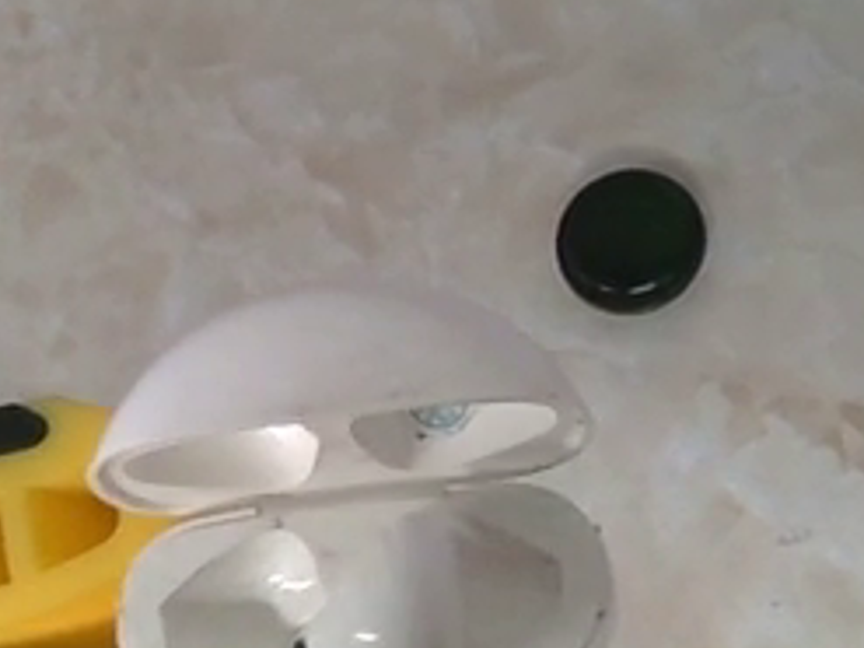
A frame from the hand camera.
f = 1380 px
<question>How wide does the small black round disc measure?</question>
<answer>approx. 4.7cm</answer>
